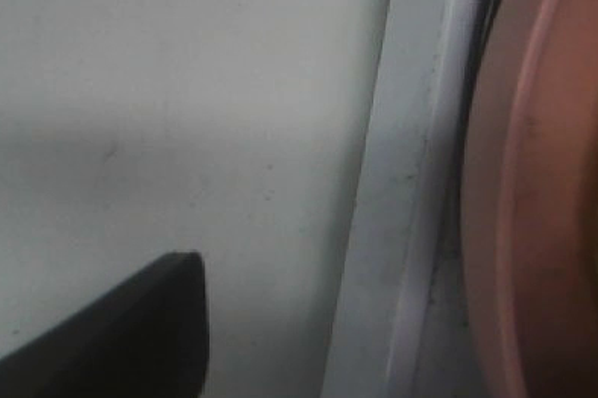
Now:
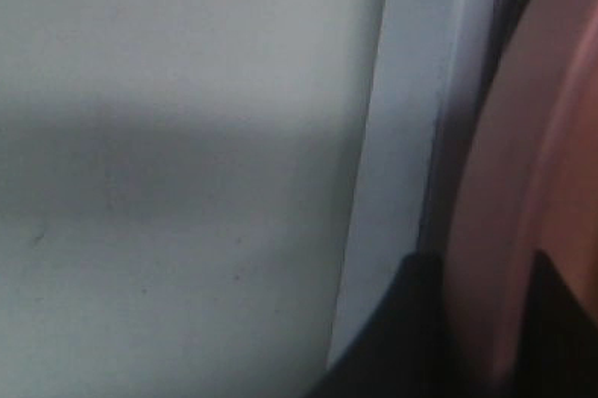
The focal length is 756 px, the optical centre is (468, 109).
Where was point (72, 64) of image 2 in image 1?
[133, 13]
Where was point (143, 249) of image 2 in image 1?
[187, 170]
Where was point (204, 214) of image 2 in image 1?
[236, 144]
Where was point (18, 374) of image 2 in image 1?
[84, 268]
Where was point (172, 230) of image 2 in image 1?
[210, 155]
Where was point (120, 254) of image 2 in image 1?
[168, 173]
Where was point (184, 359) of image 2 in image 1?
[218, 265]
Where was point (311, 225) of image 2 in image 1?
[325, 158]
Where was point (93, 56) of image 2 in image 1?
[150, 7]
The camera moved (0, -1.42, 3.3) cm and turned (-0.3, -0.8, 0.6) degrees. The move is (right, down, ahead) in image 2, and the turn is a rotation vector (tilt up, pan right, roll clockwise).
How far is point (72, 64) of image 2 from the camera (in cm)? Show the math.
Match in image 1: (133, 13)
Lens distortion: small
Without the rotation = (133, 13) rotated by (0.3, 0.8, -0.6) degrees = (144, 13)
Shift in x = 144 - 72 = 72 px
Pixels from centre = 144 - 468 = -324 px
Depth = (focal length · move right - pixels from centre · move ahead) / shift = (756 · 0 - (-324) · 3.3) / 72 = (0 - (-1069.2)) / 72 = 1069.2 / 72 = 14.9 cm
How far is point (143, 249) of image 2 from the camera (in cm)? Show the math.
Match in image 1: (187, 170)
Lens distortion: small
Without the rotation = (187, 170) rotated by (0.3, 0.8, -0.6) degrees = (200, 169)
Shift in y = 169 - 249 = -80 px
Pixels from centre = 169 - 109 = 60 px
Depth = (focal length · move down - pixels from centre · move ahead) / shift = (756 · (-1.42) - 60 · 3.3) / (-80) = (-1073.52 - 198) / (-80) = -1271.52 / (-80) = 15.9 cm
